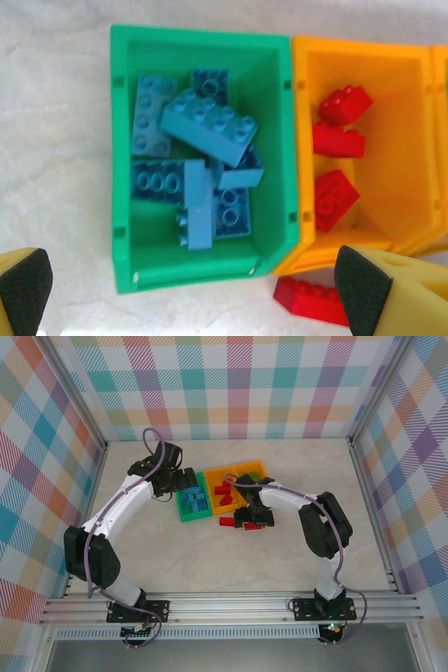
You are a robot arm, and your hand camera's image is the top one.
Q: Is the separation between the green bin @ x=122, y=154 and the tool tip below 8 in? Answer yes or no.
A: yes
